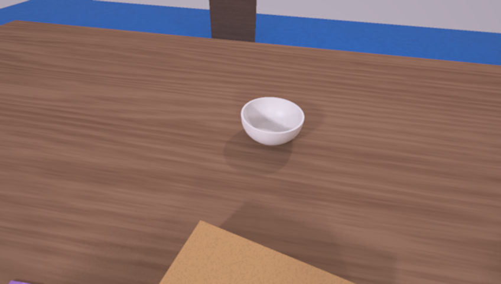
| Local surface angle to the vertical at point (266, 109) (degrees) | 23 |
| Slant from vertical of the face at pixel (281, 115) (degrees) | 34 |
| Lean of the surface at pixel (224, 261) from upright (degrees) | 90 |
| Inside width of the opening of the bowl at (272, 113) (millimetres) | 84 |
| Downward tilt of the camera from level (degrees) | 41 |
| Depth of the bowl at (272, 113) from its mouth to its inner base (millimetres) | 34 |
